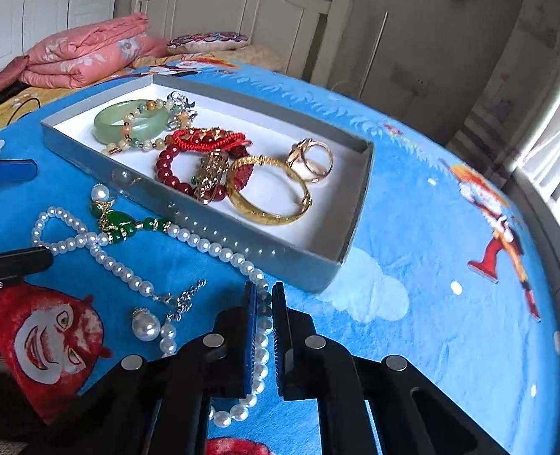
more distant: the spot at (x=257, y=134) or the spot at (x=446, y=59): The spot at (x=446, y=59)
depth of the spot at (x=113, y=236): 5.3 inches
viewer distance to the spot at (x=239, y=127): 10.2 inches
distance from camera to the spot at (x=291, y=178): 8.3 inches
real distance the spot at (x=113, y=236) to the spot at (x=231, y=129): 6.7 inches
